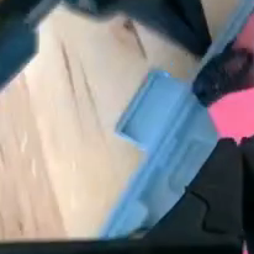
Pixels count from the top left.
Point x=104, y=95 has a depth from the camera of 0.23 metres.
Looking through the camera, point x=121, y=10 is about 0.18 metres away.
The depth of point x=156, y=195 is 0.20 metres.
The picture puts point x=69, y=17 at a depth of 0.25 metres.
